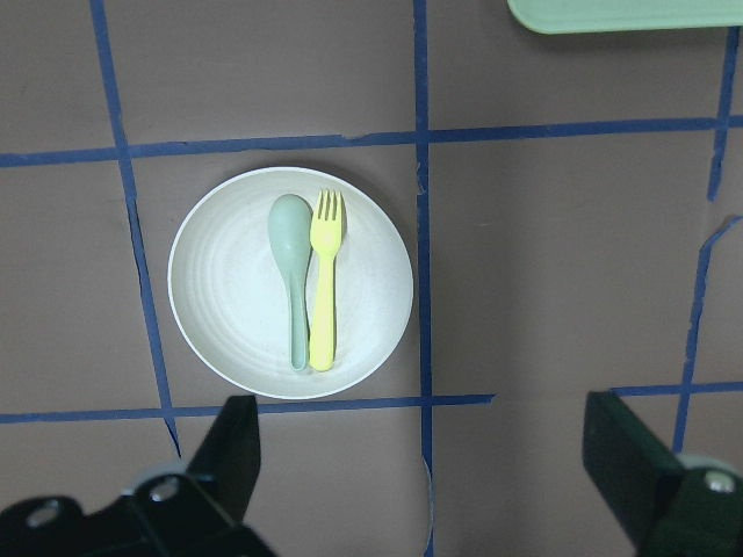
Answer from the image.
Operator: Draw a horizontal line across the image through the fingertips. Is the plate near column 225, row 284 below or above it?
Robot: Above
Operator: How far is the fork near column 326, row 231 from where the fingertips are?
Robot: ~29 centimeters
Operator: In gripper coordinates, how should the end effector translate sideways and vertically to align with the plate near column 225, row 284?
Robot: Left 15 centimeters, down 3 centimeters
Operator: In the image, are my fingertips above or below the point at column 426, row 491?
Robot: Above
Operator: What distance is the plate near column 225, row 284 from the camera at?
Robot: ~47 centimeters
